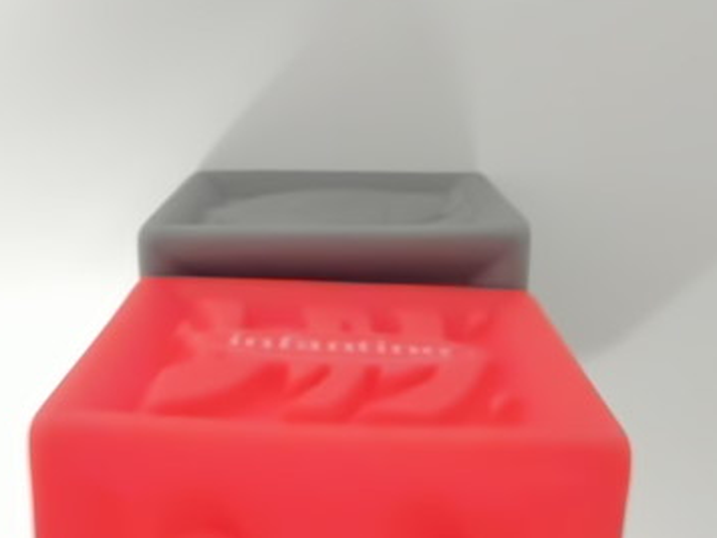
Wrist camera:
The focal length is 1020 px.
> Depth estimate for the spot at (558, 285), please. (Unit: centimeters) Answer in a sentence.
Its depth is about 19.7 centimeters.
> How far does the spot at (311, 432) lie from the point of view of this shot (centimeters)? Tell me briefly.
9.3 centimeters from the camera.
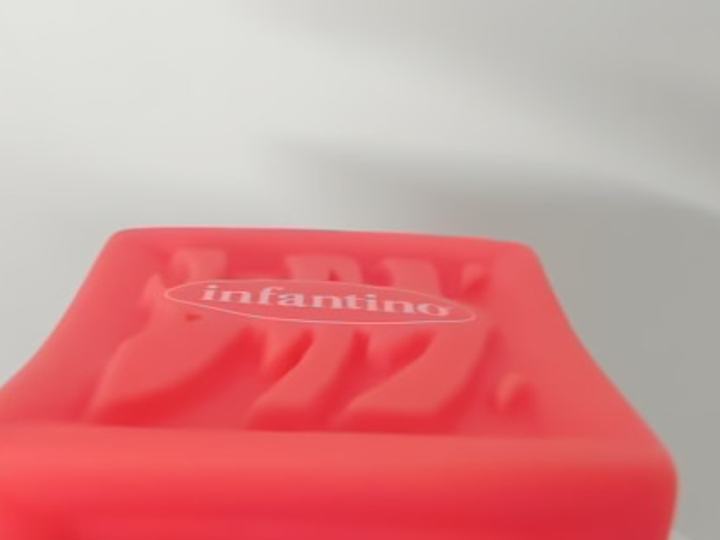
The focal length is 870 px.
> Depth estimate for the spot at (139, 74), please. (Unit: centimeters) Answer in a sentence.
Its depth is about 17.4 centimeters.
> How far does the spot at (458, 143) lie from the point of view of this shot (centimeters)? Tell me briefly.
18.0 centimeters from the camera.
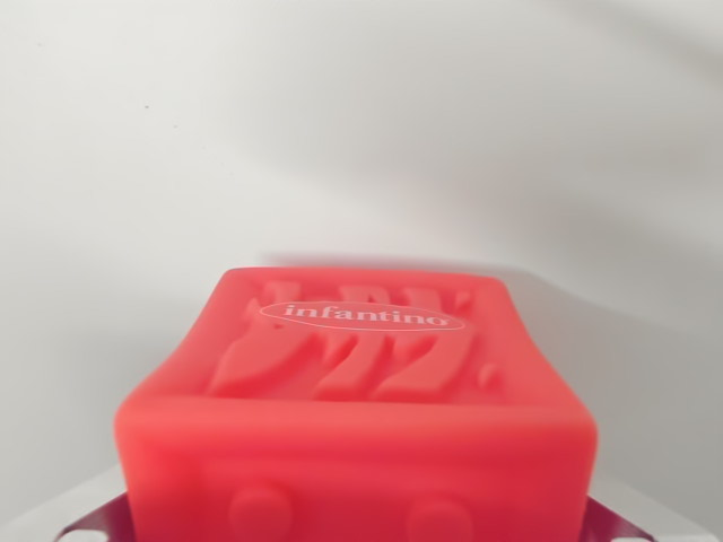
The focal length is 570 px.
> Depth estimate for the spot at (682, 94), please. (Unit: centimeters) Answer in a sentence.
Its depth is about 11.6 centimeters.
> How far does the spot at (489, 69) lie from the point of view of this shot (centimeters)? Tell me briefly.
11.5 centimeters from the camera.
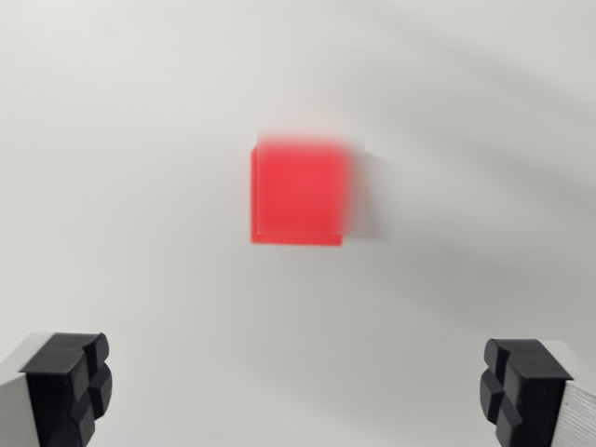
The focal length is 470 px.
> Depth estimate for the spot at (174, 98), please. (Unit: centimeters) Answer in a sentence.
Its depth is about 30.0 centimeters.
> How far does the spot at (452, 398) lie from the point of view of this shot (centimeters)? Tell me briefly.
36.1 centimeters from the camera.
